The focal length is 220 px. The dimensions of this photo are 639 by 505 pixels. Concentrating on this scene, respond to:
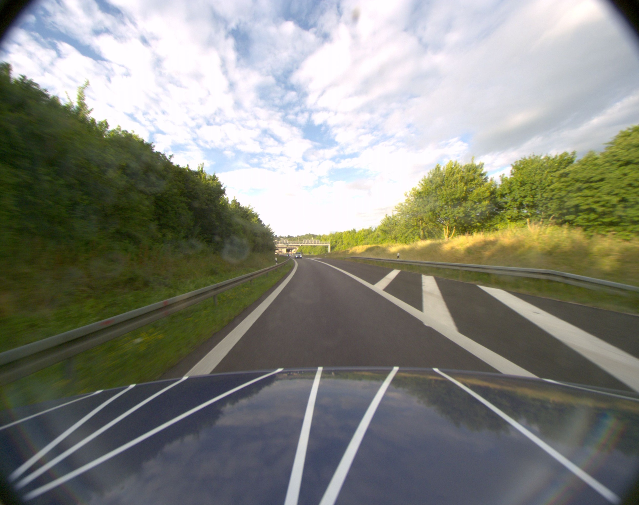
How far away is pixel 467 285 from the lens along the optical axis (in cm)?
954

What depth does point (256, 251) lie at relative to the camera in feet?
104

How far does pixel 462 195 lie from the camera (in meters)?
21.3

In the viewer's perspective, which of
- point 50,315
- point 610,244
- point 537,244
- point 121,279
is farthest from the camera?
point 537,244

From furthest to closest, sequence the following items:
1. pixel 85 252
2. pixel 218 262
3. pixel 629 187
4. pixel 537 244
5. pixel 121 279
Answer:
pixel 218 262 > pixel 537 244 > pixel 629 187 > pixel 85 252 > pixel 121 279

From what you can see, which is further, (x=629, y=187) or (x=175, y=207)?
(x=175, y=207)

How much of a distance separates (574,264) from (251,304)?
13277mm

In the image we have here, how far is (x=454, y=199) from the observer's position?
22.9m

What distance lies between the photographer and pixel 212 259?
1536 cm

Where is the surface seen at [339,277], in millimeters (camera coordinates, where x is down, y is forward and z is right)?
(1429, 14647, 1204)

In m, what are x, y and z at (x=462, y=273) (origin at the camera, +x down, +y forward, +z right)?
(0.88, 10.64, 6.71)

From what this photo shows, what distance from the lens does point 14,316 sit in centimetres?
443

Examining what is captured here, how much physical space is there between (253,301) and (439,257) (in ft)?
54.1

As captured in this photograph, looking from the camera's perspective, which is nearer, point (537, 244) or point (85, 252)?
point (85, 252)

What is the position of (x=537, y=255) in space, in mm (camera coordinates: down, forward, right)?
(30, 11442, 11026)

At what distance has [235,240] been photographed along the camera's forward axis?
19108 mm

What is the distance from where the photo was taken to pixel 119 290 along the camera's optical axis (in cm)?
700

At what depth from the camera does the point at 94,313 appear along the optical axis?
5.58 meters

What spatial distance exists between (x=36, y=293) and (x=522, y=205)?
1360 inches

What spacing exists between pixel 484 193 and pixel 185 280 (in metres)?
25.1

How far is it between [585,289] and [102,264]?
14660mm

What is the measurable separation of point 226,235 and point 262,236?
1801cm

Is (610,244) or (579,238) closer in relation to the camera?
(610,244)
